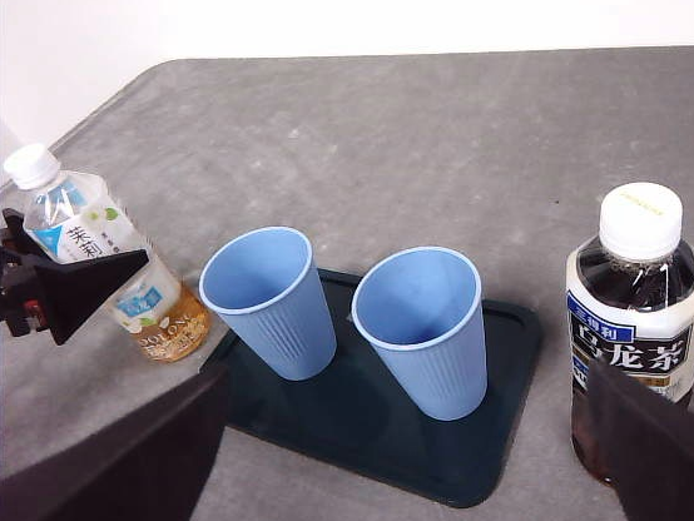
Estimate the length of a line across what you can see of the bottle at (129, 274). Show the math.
True size ≈ 21.0 cm
Edge pixels: (15, 153), (198, 346)
Apparent size = √((198 − 15)² + (346 − 153)²) = 266 px
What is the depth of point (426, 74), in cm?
75.7
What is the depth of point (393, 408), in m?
0.41
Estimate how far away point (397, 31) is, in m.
0.79
